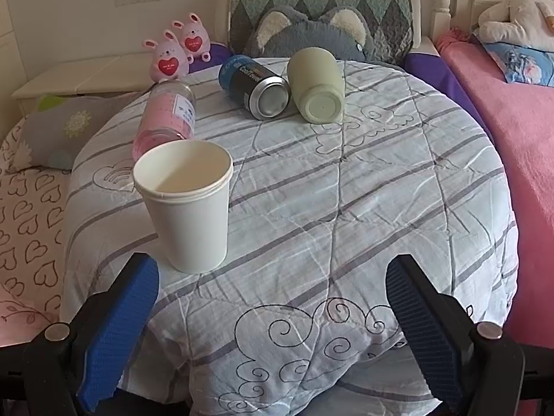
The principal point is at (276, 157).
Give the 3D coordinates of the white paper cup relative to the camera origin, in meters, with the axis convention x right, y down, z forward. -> -0.064, 0.009, 0.256
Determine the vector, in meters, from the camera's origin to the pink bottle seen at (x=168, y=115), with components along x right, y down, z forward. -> -0.113, -0.056, 0.386
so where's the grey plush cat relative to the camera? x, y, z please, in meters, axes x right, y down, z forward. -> 0.048, -0.443, 1.122
